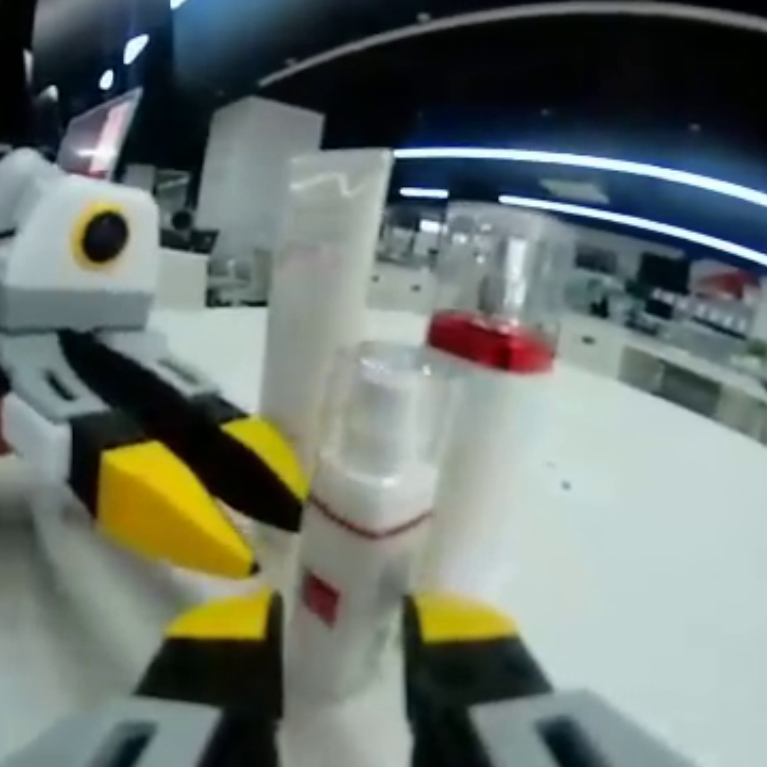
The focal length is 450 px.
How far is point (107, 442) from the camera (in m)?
0.11
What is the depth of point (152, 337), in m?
0.20
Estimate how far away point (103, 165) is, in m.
0.68
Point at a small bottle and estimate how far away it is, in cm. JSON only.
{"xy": [371, 499], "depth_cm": 10.3}
